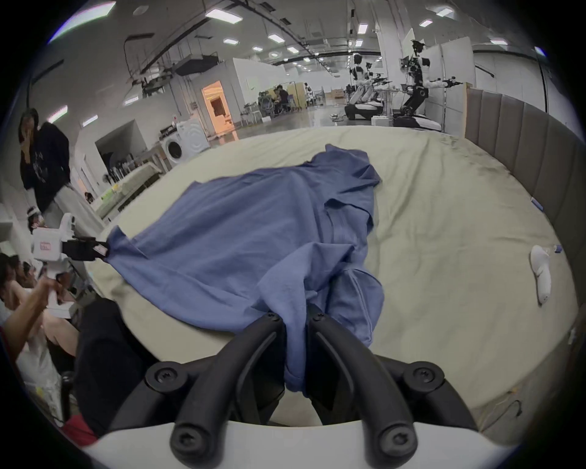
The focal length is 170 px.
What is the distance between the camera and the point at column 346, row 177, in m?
0.34 m or so.
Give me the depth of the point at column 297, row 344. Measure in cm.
That's 8 cm.
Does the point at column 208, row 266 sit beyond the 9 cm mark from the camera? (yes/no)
yes
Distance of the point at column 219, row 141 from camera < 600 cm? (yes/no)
yes
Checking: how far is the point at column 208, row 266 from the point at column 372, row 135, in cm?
About 76 cm, straight-line.
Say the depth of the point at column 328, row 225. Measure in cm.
It's 23 cm away.
